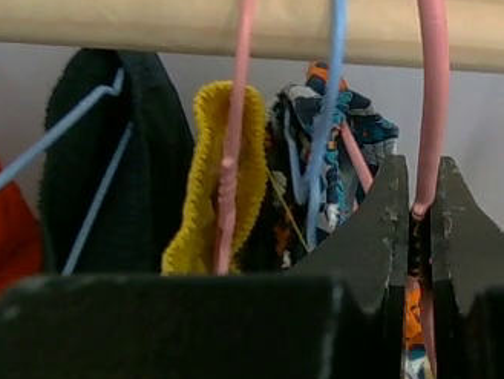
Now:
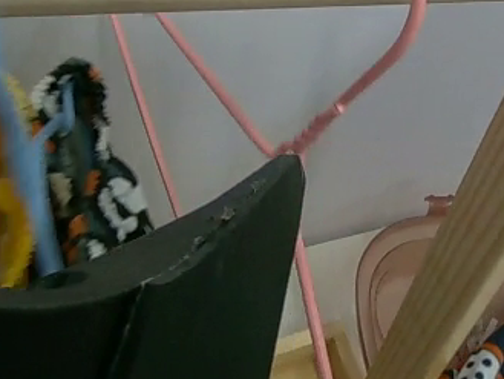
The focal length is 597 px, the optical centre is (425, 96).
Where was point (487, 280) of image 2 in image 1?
out of view
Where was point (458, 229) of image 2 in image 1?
out of view
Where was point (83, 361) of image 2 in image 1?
on the gripper
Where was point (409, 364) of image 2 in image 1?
out of view
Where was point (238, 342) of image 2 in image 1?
on the gripper
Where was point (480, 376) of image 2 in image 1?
out of view
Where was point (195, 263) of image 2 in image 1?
on the gripper
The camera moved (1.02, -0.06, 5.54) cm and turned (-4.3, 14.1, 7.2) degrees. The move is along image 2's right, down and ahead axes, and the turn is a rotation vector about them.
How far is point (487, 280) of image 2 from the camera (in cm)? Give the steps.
In image 1: out of view, so can't triangulate
Depth by eye ~ 32.0 cm
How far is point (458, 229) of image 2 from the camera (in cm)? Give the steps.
In image 1: out of view, so can't triangulate
Depth by eye ~ 33.7 cm
